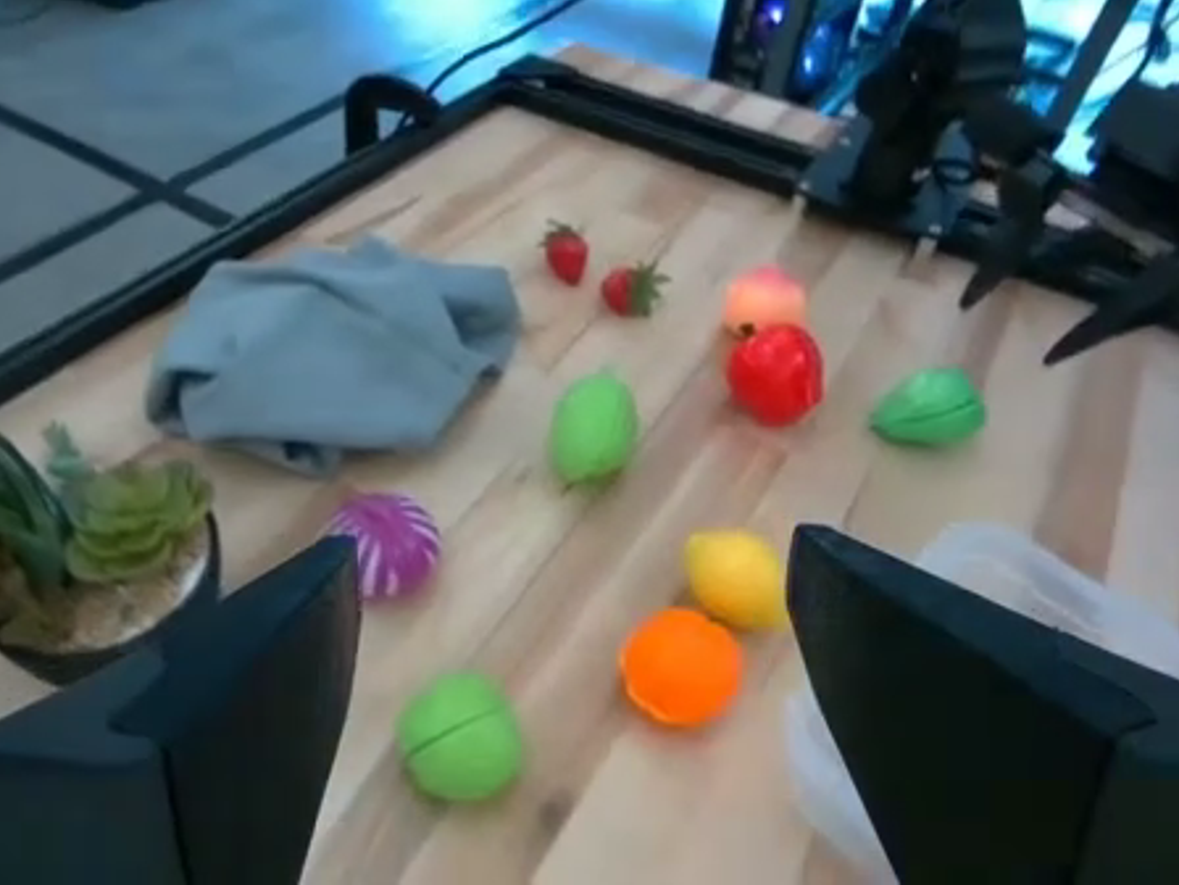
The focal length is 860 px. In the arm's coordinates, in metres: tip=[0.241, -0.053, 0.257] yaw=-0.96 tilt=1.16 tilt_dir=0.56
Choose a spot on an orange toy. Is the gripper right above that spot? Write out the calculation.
Orange toy: pixel (680, 659)
Spot straight below the gripper: below the picture
Offset right in the picture ≈ 0.098 m
Offset up in the picture ≈ 0.130 m
Picture right, in the arm's axes = (cos(yaw), sin(yaw)) = (cos(-0.96), sin(-0.96)) = (0.574, -0.819)
Picture up, in the arm's axes = (-sin(yaw), cos(yaw)) = (0.819, 0.574)
Move = offset right × picture right + offset up × picture up = 0.098 × (0.574, -0.819) + 0.130 × (0.819, 0.574) = (0.163, -0.006) m
Goal = tip + move = (0.241, -0.053) + (0.163, -0.006) = (0.404, -0.059) m
Distance to move = √(0.163² + (-0.006)²) = 0.163 m
Lined up (within 0.02 m)? 0.163 ≥ 0.02, so no
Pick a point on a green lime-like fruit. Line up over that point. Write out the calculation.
Green lime-like fruit: pixel (459, 728)
Spot straight below the gripper: below the picture
Offset right in the picture ≈ 0.003 m
Offset up in the picture ≈ 0.095 m
Picture right, in the arm's axes = (cos(yaw), sin(yaw)) = (cos(-0.96), sin(-0.96)) = (0.574, -0.819)
Picture up, in the arm's axes = (-sin(yaw), cos(yaw)) = (0.819, 0.574)
Move = offset right × picture right + offset up × picture up = 0.003 × (0.574, -0.819) + 0.095 × (0.819, 0.574) = (0.080, 0.052) m
Goal = tip + move = (0.241, -0.053) + (0.080, 0.052) = (0.321, -0.001) m
Distance to move = √(0.080² + 0.052²) = 0.095 m
Lined up before the move (within 0.02 m)? 0.095 ≥ 0.02, so no
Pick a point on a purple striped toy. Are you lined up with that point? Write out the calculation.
Purple striped toy: pixel (382, 517)
Spot straight below the gripper: below the picture
Offset right in the picture ≈ -0.036 m
Offset up in the picture ≈ 0.198 m
Picture right, in the arm's axes = (cos(yaw), sin(yaw)) = (cos(-0.96), sin(-0.96)) = (0.574, -0.819)
Picture up, in the arm's axes = (-sin(yaw), cos(yaw)) = (0.819, 0.574)
Move = offset right × picture right + offset up × picture up = -0.036 × (0.574, -0.819) + 0.198 × (0.819, 0.574) = (0.141, 0.143) m
Goal = tip + move = (0.241, -0.053) + (0.141, 0.143) = (0.382, 0.090) m
Distance to move = √(0.141² + 0.143²) = 0.201 m
Lined up (within 0.02 m)? 0.201 ≥ 0.02, so no
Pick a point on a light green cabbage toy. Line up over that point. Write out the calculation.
Light green cabbage toy: pixel (593, 435)
Spot straight below the gripper: below the picture
Offset right in the picture ≈ 0.071 m
Offset up in the picture ≈ 0.263 m
Picture right, in the arm's axes = (cos(yaw), sin(yaw)) = (cos(-0.96), sin(-0.96)) = (0.574, -0.819)
Picture up, in the arm's axes = (-sin(yaw), cos(yaw)) = (0.819, 0.574)
Move = offset right × picture right + offset up × picture up = 0.071 × (0.574, -0.819) + 0.263 × (0.819, 0.574) = (0.256, 0.093) m
Goal = tip + move = (0.241, -0.053) + (0.256, 0.093) = (0.497, 0.040) m
Distance to move = √(0.256² + 0.093²) = 0.272 m
Lined up before the move (within 0.02 m)? 0.272 ≥ 0.02, so no
